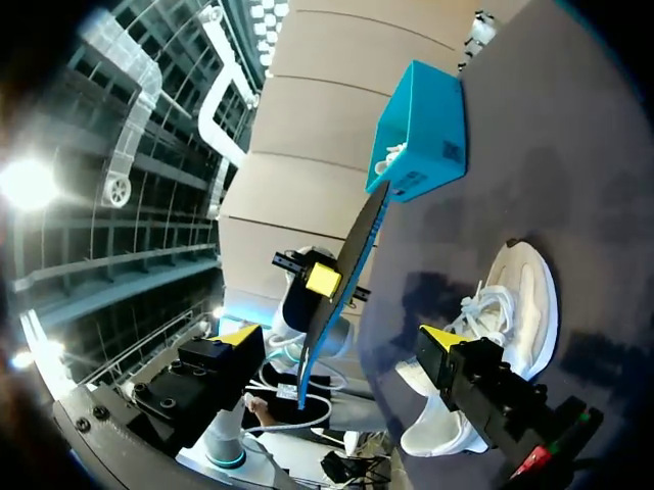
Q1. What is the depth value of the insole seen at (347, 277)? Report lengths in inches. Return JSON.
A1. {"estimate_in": 6.2}

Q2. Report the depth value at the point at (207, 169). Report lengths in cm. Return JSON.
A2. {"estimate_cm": 562.8}

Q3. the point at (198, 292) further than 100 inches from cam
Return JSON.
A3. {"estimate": true}

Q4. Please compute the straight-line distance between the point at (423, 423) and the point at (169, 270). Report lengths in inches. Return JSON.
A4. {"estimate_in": 269.6}

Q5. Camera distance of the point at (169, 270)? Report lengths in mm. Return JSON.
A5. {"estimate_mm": 4753}

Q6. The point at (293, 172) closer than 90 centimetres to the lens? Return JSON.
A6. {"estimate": false}

